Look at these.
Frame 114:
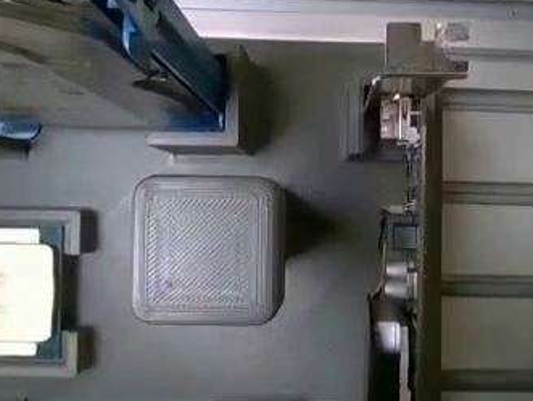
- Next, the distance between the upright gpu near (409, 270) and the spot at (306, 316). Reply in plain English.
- 0.085 m
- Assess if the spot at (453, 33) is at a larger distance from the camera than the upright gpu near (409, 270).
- No.
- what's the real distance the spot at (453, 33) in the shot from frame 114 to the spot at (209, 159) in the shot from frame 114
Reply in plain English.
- 0.143 m or so.
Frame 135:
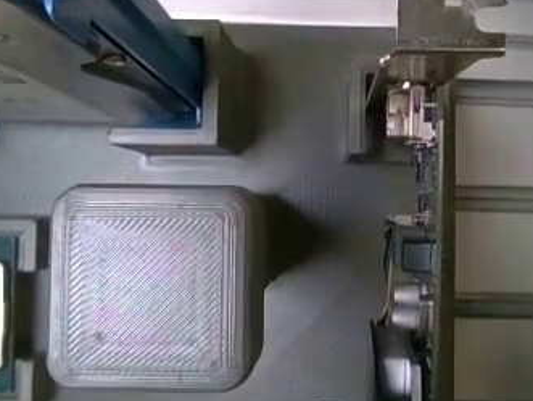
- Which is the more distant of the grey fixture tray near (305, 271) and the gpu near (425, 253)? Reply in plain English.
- the grey fixture tray
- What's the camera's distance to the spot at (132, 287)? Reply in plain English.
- Roughly 0.089 m from the viewpoint.
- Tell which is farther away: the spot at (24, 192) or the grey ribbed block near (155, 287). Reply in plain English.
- the spot at (24, 192)
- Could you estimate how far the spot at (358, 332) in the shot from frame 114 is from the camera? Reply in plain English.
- The spot at (358, 332) in the shot from frame 114 sits about 0.257 m away.
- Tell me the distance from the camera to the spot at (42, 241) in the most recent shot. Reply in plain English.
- 0.228 m.
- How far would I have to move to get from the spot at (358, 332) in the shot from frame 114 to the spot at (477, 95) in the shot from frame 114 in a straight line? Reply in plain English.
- About 0.111 m apart.
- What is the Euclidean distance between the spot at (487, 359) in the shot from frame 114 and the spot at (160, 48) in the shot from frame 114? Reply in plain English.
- Around 0.188 m.
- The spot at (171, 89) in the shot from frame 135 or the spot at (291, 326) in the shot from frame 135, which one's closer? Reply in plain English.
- Looks like the spot at (171, 89) in the shot from frame 135.
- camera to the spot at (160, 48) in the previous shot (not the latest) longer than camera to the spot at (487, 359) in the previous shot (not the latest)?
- No.
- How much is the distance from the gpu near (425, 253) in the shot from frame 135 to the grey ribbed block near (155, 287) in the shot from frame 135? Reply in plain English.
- The distance is about 0.082 m.
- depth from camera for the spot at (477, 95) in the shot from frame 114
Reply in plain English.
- 0.259 m or so.
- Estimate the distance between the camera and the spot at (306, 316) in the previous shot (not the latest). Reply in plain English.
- I'd estimate 0.259 m.
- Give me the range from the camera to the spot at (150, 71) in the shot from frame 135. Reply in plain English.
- Around 0.155 m.
